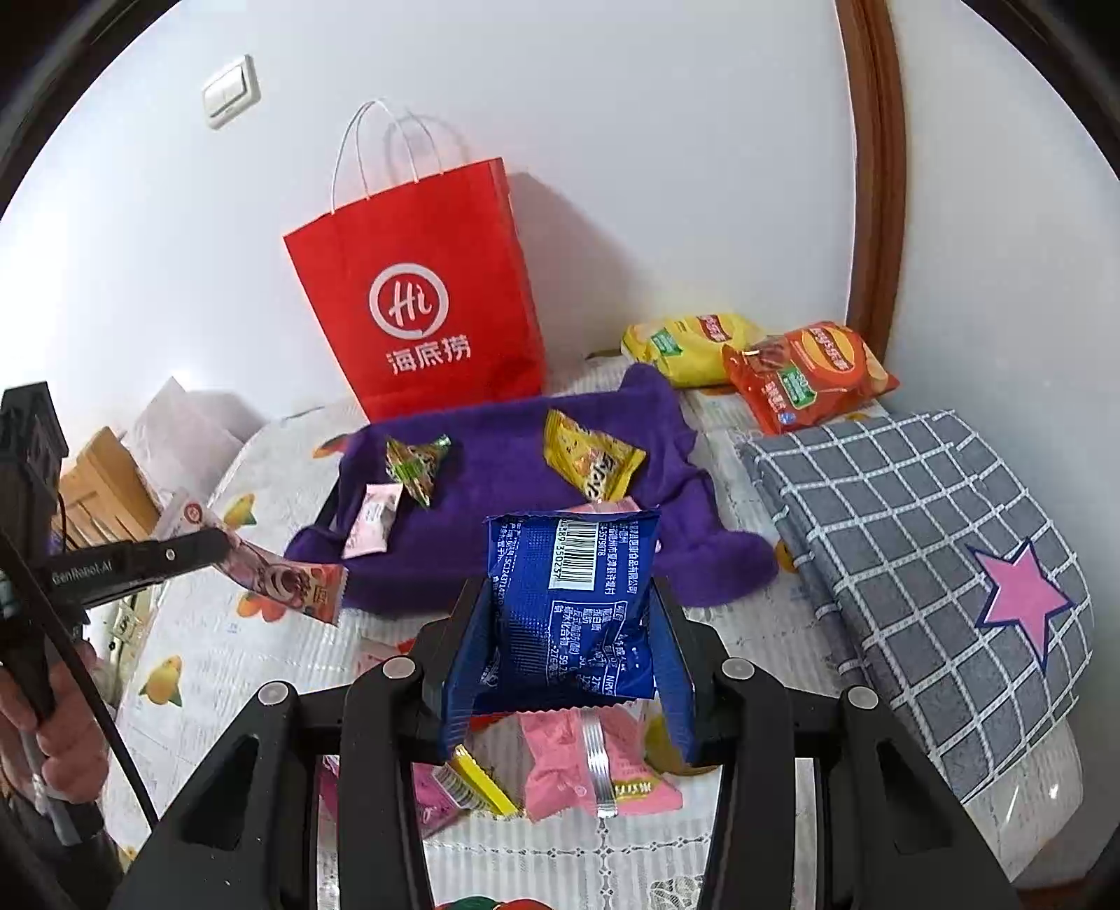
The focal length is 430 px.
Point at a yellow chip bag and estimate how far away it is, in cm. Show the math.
Position in the image: (596, 463)
Endpoints: (544, 441), (629, 482)
Apparent size = sqrt((629 - 544)**2 + (482 - 441)**2) = 94 px
True size ~ 7.9 cm
Distance from the camera = focal length * true size / apparent size = 430 * 7.9 / 94 = 36.1 cm
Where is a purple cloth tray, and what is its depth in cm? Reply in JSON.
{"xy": [495, 472], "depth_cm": 40.2}
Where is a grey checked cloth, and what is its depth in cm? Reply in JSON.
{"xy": [880, 507], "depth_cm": 26.8}
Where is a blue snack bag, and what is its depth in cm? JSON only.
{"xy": [569, 579], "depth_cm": 11.3}
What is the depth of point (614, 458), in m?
0.358
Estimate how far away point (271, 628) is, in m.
0.302
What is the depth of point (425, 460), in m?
0.378
